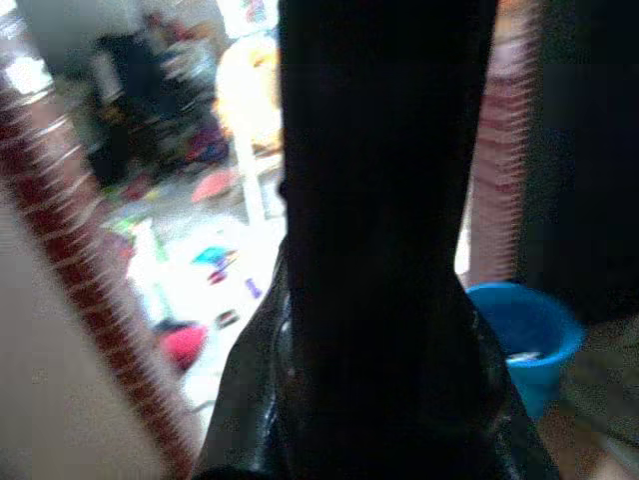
* **greater camera distance (point (x=173, y=407), point (x=250, y=368)):** point (x=173, y=407)
* **point (x=138, y=379) vs point (x=31, y=254) nearer:** point (x=31, y=254)
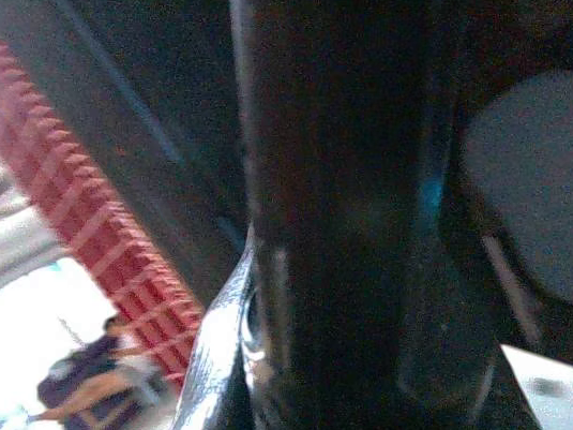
* **greater camera distance (point (x=221, y=380), point (x=558, y=299)):** point (x=558, y=299)
* **point (x=230, y=337) vs point (x=528, y=305) nearer:** point (x=230, y=337)
